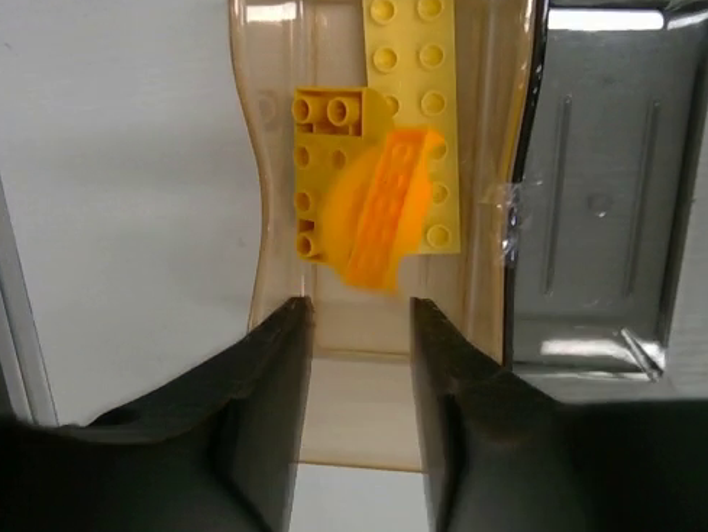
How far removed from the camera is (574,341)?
0.231 m

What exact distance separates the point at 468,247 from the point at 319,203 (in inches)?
2.43

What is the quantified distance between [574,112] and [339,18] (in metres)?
0.094

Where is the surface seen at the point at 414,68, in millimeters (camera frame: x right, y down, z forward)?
(22, -70, 198)

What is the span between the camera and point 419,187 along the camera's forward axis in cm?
19.0

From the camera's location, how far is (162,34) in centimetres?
22.0

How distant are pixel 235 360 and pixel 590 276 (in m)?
0.168

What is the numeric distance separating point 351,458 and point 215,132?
13.5 centimetres

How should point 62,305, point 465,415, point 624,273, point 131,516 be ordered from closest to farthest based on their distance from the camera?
1. point 131,516
2. point 465,415
3. point 624,273
4. point 62,305

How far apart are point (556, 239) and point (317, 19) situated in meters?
0.125

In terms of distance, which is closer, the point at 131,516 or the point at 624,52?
the point at 131,516

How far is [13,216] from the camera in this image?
0.830 feet

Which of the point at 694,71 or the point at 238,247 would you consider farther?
the point at 238,247

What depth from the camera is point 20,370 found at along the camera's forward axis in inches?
11.04

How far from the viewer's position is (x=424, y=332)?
11.4cm

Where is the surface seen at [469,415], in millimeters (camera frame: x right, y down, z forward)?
(15, 19, 73)

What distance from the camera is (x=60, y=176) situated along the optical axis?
9.58 inches

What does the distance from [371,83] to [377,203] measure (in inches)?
1.77

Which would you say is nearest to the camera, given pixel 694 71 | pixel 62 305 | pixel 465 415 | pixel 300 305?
pixel 465 415

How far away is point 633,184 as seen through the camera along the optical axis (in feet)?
0.689

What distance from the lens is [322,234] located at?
0.205 meters

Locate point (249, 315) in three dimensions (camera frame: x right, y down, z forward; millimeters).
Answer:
(-41, 19, 228)

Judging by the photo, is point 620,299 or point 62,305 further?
point 62,305
